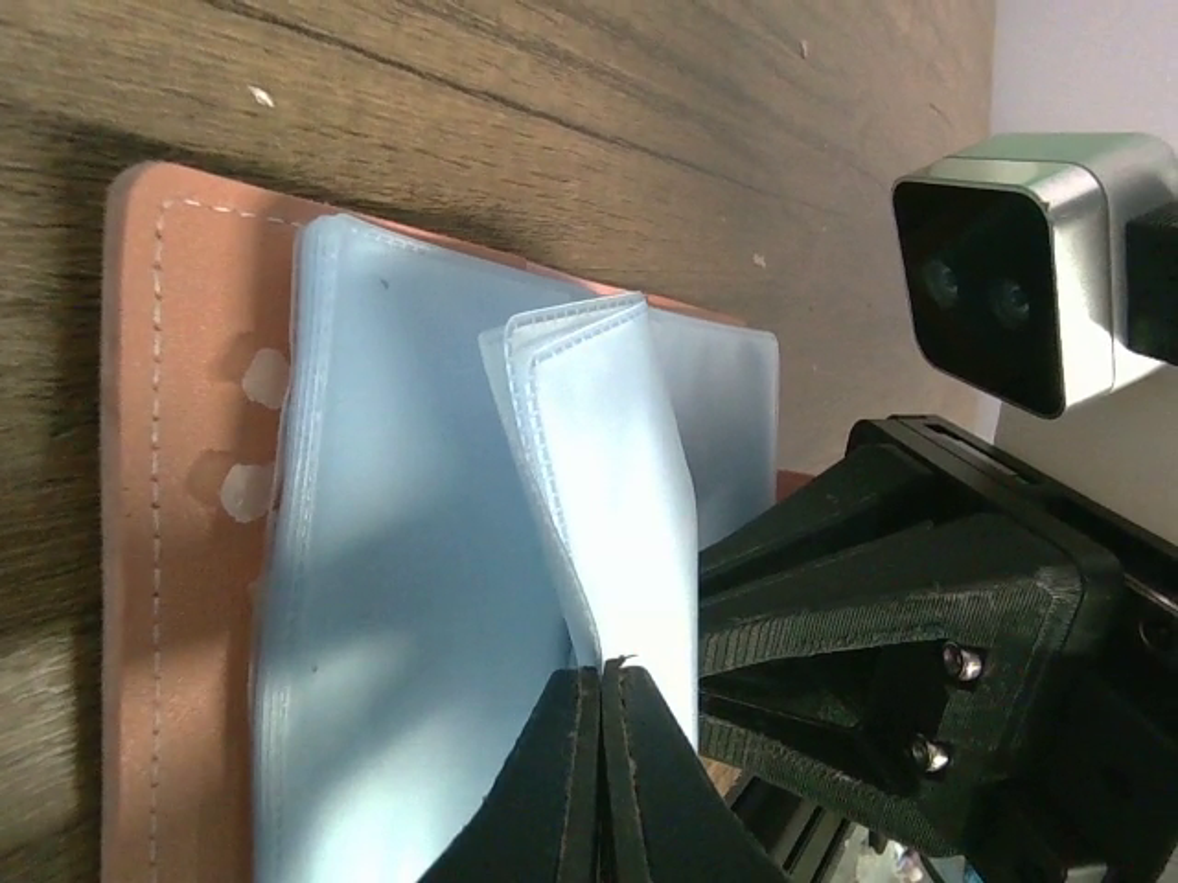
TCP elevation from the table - 1.3 inches
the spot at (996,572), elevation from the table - 2.8 inches
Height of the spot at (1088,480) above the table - 3.3 inches
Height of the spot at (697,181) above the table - 0.0 inches
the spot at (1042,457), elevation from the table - 3.0 inches
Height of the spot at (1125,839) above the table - 3.6 inches
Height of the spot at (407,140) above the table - 0.0 inches
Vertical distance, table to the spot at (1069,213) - 3.1 inches
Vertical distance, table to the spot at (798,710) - 1.5 inches
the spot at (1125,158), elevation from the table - 3.3 inches
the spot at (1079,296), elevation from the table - 3.2 inches
